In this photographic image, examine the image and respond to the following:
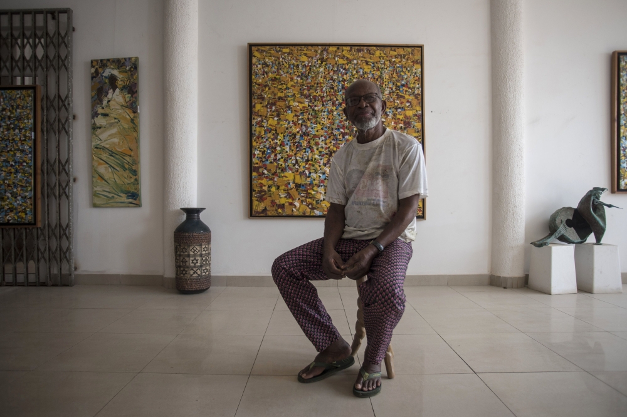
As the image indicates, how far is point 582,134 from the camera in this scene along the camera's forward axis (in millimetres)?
3963

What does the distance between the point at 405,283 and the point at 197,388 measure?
2.69 meters

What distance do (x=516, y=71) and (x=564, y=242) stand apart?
6.09ft

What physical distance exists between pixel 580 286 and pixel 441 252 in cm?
134

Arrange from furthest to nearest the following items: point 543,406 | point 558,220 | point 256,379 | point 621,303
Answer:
point 558,220 > point 621,303 > point 256,379 > point 543,406

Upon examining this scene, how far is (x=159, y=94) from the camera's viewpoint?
3.97m

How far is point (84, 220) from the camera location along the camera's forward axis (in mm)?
4027

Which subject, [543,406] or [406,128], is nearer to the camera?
[543,406]

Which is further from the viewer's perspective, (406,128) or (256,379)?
(406,128)

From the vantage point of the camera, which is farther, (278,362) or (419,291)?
(419,291)

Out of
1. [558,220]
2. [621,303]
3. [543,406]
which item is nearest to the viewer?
[543,406]

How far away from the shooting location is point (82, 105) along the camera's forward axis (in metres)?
4.00

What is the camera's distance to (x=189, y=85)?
385 centimetres

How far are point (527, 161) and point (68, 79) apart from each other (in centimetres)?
492

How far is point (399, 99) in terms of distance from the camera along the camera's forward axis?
12.8ft

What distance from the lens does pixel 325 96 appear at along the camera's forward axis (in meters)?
3.88

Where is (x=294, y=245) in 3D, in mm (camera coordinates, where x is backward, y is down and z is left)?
(-3939, 387, 202)

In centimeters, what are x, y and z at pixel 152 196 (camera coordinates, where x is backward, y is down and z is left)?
(-400, -12, 172)

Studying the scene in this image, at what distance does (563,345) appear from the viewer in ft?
7.27

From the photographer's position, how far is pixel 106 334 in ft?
8.13

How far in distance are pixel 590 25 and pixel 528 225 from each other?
7.29 ft

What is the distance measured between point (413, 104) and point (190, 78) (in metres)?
2.33

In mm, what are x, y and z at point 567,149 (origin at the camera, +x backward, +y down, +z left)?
(-3957, -622, -2697)
